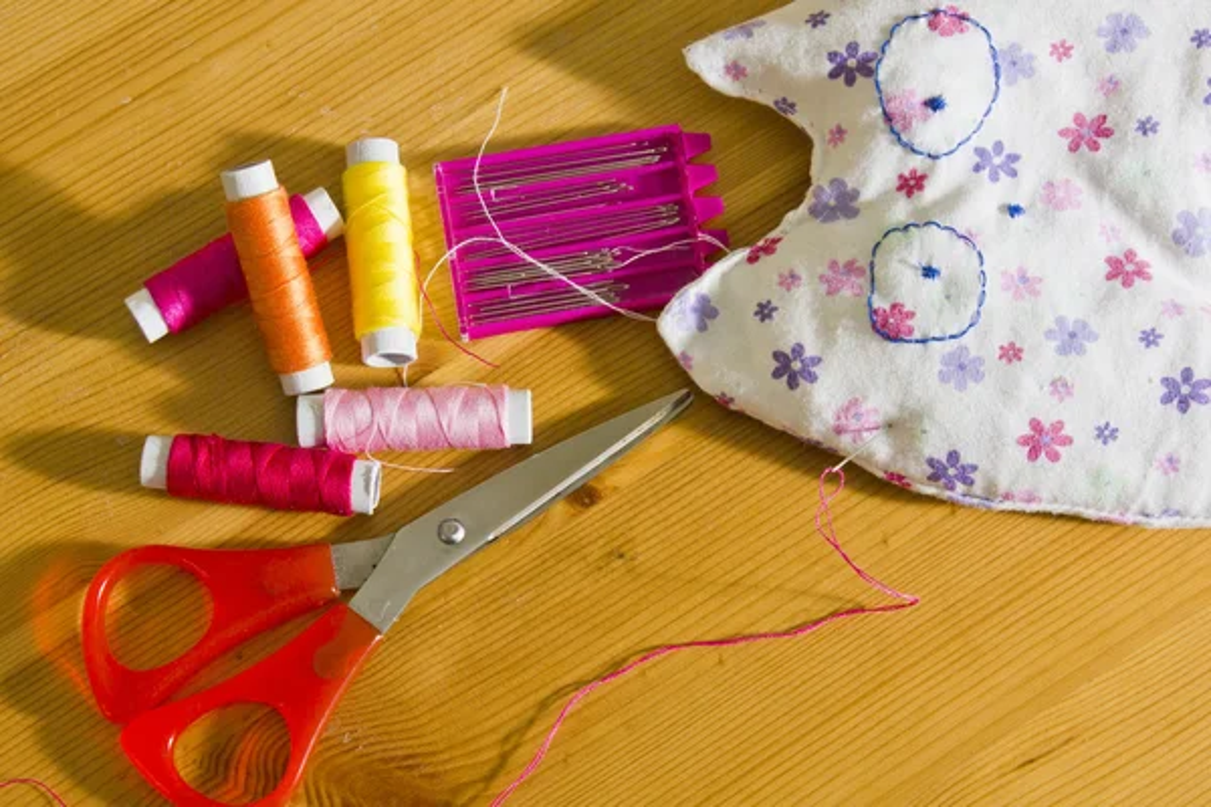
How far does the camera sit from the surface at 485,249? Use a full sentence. The camera is separated from the surface at 485,249 by 324 millimeters.
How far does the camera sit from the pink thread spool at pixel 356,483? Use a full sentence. The camera is separated from the pink thread spool at pixel 356,483 by 309 millimeters.
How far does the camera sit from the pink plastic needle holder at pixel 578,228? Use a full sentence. The camera is separated from the pink plastic needle holder at pixel 578,228 by 324 millimeters.
